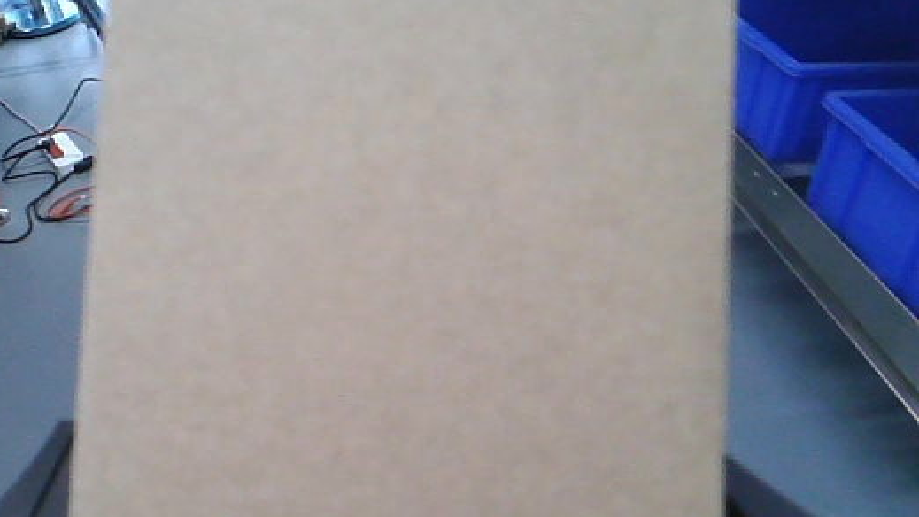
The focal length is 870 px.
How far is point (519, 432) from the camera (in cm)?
7.4
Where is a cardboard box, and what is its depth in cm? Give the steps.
Pixel: (406, 285)
Opposite edges: (89, 258), (728, 273)
Size in pixels = √((728 - 89)² + (273 - 258)²) = 639 px
Actual size ≈ 5.4 cm
Depth = focal length · actual size / size in pixels = 870 · 5.4 / 639 = 7.4 cm
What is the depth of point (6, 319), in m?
1.653
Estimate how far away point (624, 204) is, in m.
0.074
